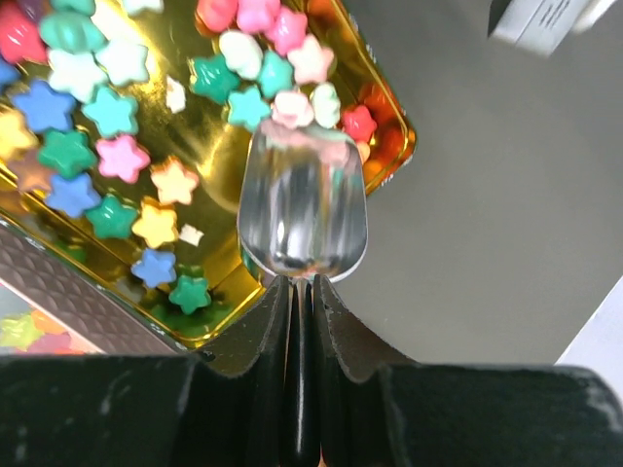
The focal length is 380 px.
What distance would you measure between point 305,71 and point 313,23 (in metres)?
0.024

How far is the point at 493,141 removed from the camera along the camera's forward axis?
29.2 centimetres

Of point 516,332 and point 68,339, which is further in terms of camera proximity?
point 516,332

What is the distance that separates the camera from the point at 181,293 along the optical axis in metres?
0.214

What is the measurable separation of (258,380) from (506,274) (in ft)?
1.143

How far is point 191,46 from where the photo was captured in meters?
0.184

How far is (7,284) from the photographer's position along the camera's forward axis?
0.163m

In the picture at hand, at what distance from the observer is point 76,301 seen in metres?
0.182

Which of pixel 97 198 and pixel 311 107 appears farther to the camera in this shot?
pixel 311 107

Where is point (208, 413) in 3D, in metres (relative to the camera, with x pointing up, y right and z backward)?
(-0.020, -0.011, -0.042)

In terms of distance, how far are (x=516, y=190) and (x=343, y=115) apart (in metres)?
0.187

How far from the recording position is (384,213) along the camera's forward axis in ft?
0.914

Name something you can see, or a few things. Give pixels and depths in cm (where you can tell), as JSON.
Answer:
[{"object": "tin", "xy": [219, 249], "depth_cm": 22.7}, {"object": "clear scoop", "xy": [301, 209]}]

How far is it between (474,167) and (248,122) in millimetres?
185

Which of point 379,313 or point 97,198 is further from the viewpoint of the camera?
point 379,313

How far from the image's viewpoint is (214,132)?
202 mm

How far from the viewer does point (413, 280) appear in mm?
312

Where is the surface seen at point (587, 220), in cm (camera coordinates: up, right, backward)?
(1.6, 27.2, -37.1)
